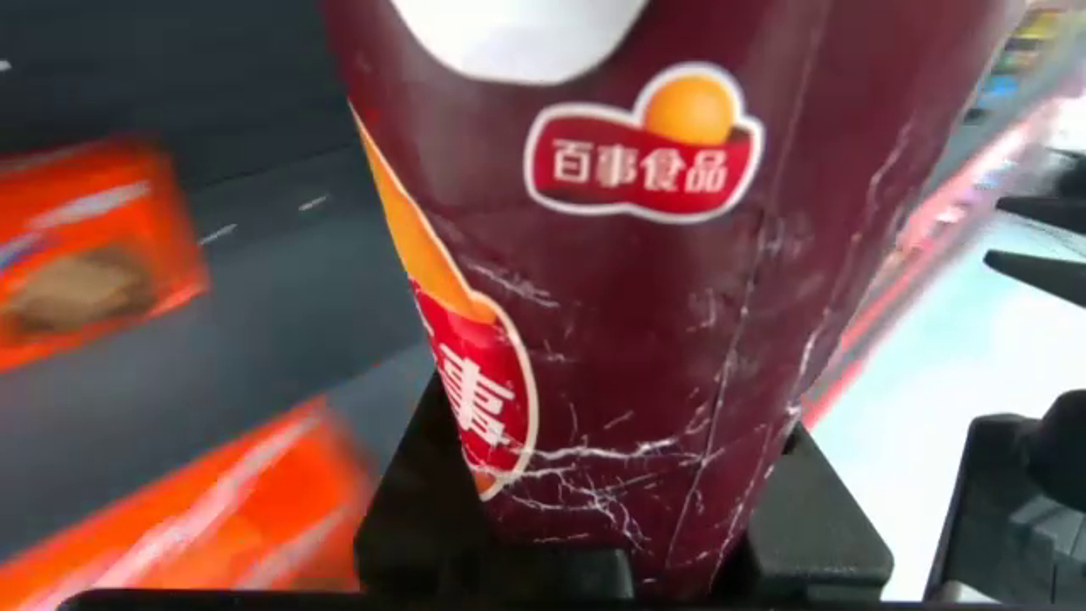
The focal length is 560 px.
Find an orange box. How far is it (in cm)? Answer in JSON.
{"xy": [99, 252], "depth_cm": 30.7}
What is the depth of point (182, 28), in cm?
30.9
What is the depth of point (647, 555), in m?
0.067
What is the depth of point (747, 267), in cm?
4.3
